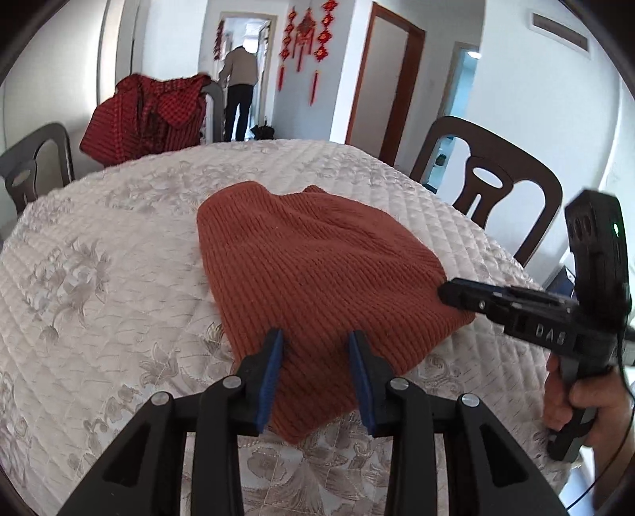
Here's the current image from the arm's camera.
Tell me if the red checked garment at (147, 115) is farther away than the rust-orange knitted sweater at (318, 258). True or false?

true

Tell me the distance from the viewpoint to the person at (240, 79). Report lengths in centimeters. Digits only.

229.2

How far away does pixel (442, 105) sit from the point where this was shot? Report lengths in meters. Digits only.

1.966

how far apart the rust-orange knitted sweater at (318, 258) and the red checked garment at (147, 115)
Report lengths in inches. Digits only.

28.2

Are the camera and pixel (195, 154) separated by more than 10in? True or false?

true

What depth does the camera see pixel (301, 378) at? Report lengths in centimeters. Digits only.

11.3

